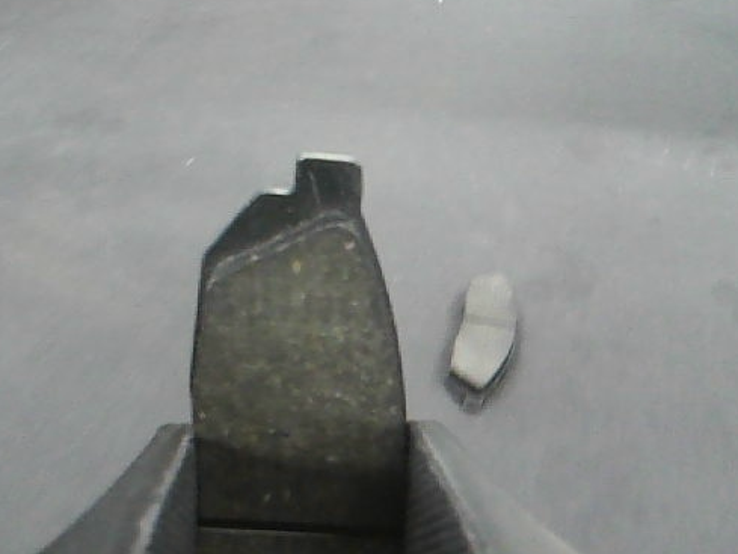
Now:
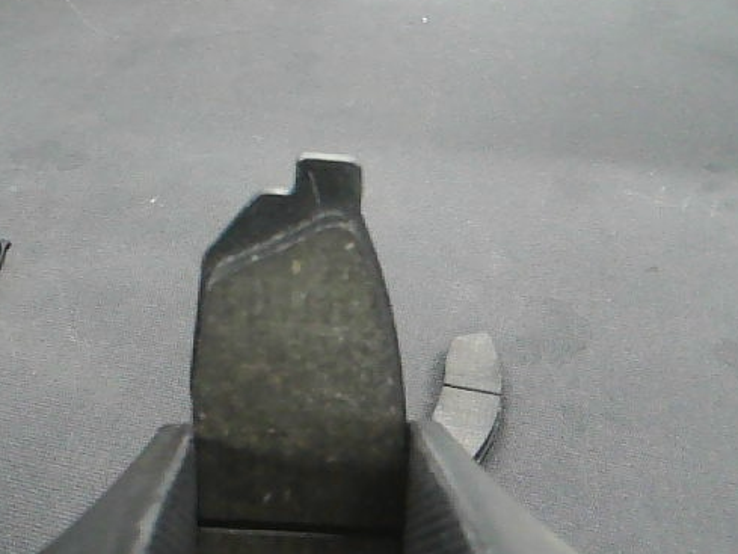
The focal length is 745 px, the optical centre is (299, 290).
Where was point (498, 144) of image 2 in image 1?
[512, 112]
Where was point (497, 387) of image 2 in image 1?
[511, 322]
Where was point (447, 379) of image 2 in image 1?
[466, 314]
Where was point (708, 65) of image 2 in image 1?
[710, 42]
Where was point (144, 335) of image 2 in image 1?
[187, 278]
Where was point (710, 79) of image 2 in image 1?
[711, 54]
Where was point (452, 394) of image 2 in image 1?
[470, 328]
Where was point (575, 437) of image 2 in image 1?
[583, 363]
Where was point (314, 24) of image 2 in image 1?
[335, 5]
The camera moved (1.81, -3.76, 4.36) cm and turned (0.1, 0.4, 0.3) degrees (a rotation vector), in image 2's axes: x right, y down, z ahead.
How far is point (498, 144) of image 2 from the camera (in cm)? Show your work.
Match in image 1: (512, 112)
Lens distortion: small
Corrected for the turn = (512, 112) rotated by (-0.1, -0.4, -0.3) degrees = (505, 113)
Shift in y = 113 − 144 = -31 px
Pixels from centre = 113 − 290 = -177 px
Depth = (focal length × move down − pixels from centre × move ahead) ÷ shift = (745 × (-3.76) − (-177) × 4.36) ÷ (-31) = (-2801.2 − (-771.72)) ÷ (-31) = -2029.48 ÷ (-31) = 65.5 cm
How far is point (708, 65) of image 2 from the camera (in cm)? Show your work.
Match in image 1: (710, 42)
Lens distortion: small
Corrected for the turn = (710, 42) rotated by (-0.1, -0.4, -0.3) degrees = (702, 42)
Shift in y = 42 − 65 = -23 px
Pixels from centre = 42 − 290 = -248 px
Depth = (focal length × move down − pixels from centre × move ahead) ÷ shift = (745 × (-3.76) − (-248) × 4.36) ÷ (-23) = (-2801.2 − (-1081.28)) ÷ (-23) = -1719.92 ÷ (-23) = 74.8 cm
